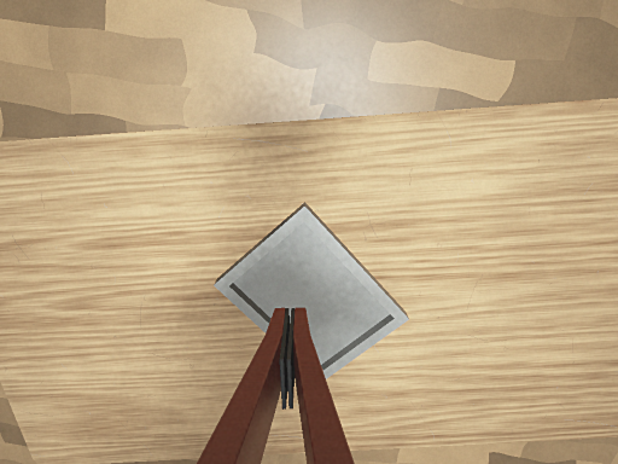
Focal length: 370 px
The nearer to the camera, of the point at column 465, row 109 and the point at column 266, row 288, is the point at column 465, row 109.
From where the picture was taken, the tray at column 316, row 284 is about 27.2 cm away.
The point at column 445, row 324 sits 28.7 cm from the camera.
